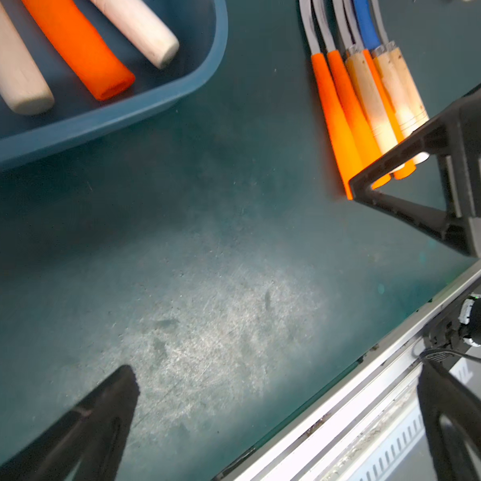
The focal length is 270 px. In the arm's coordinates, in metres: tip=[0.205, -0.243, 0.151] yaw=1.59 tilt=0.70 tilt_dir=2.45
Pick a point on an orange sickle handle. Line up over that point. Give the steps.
Orange sickle handle: pixel (69, 31)
Where the gripper would land: (186, 307)
Error right in the image ≈ -0.078 m
Error up in the image ≈ 0.176 m
Image right, in the arm's axes = (cos(yaw), sin(yaw)) = (cos(1.59), sin(1.59)) = (-0.019, 1.000)
Image up, in the arm's axes = (-sin(yaw), cos(yaw)) = (-1.000, -0.019)
Move = error right × image right + error up × image up = -0.078 × (-0.019, 1.000) + 0.176 × (-1.000, -0.019) = (-0.175, -0.081) m
Target = tip + move = (0.205, -0.243) + (-0.175, -0.081) = (0.030, -0.324) m
Distance to move = √((-0.175)² + (-0.081)²) = 0.193 m
Lined up already (within 0.02 m)? 0.193 ≥ 0.02, so no
